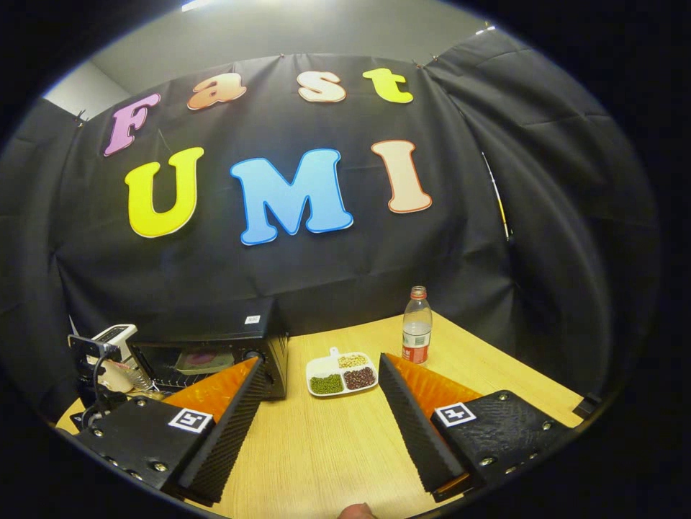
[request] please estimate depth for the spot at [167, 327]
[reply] 36.5 centimetres
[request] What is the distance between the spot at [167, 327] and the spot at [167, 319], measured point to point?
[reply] 7.0 centimetres
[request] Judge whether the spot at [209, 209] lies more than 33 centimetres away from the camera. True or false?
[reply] true
